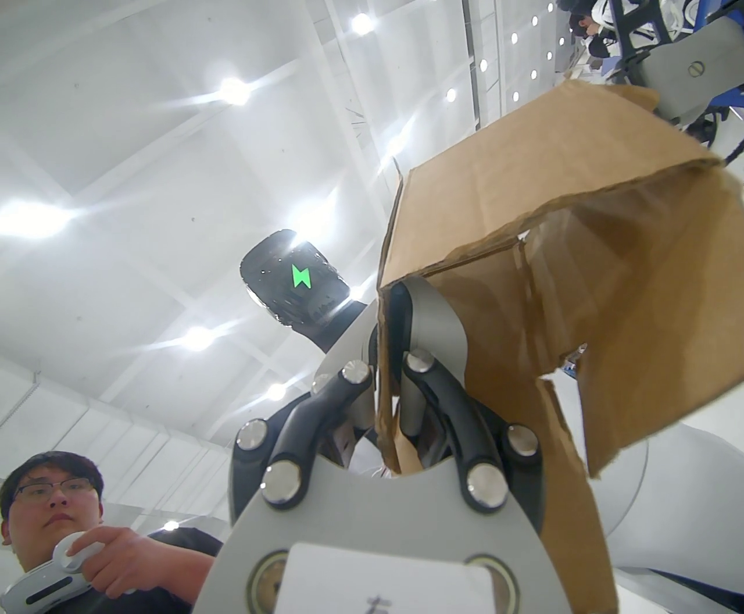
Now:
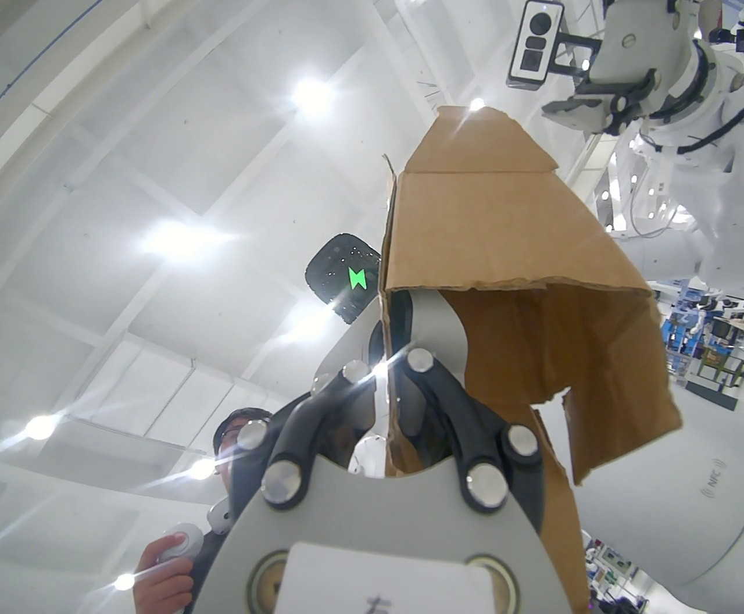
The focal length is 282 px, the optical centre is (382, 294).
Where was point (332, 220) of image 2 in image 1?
[239, 223]
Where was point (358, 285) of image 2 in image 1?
[301, 283]
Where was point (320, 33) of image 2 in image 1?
[252, 34]
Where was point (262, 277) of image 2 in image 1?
[145, 278]
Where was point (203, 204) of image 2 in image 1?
[79, 181]
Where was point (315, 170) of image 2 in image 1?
[227, 169]
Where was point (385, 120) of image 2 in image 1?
[308, 137]
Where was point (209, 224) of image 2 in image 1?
[83, 207]
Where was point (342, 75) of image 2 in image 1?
[269, 80]
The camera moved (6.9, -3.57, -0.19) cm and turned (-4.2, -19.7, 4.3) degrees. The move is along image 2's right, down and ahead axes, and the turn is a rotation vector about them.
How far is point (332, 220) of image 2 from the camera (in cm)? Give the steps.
In image 1: (239, 223)
Lens distortion: small
Without the rotation = (239, 223) rotated by (4.2, 19.7, -4.3) degrees = (340, 216)
Parallax in x = 340 − 332 = 8 px, too small to triangulate
Estimated depth ≈ 363.6 cm
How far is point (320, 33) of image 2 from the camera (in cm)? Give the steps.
In image 1: (252, 34)
Lens distortion: too large to triangulate
Estimated depth ≈ 282.3 cm
